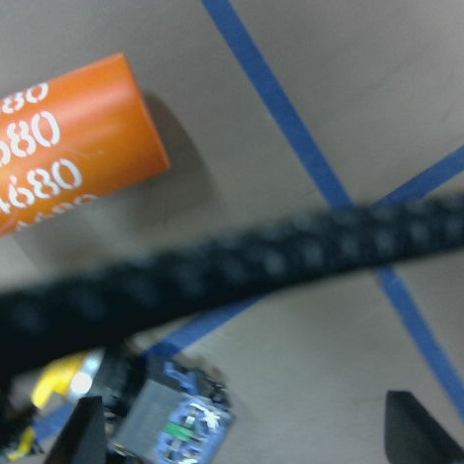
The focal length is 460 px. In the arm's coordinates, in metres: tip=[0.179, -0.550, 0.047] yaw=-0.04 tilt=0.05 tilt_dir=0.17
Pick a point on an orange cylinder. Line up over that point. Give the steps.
Orange cylinder: pixel (70, 139)
Going straight down, the gripper lands at: (227, 350)
Offset right in the image ≈ -0.055 m
Offset up in the image ≈ 0.093 m
Image right, in the arm's axes = (cos(yaw), sin(yaw)) = (cos(-0.04), sin(-0.04)) = (0.999, -0.040)
Image up, in the arm's axes = (-sin(yaw), cos(yaw)) = (0.040, 0.999)
Move = offset right · image right + offset up · image up = -0.055 · (0.999, -0.040) + 0.093 · (0.040, 0.999) = (-0.051, 0.095) m
New position = tip + move = (0.179, -0.550) + (-0.051, 0.095) = (0.128, -0.455) m
Length of the move = √((-0.051)² + 0.095²) = 0.108 m
Lined up before the move (within 0.02 m)? 0.108 ≥ 0.02, so no
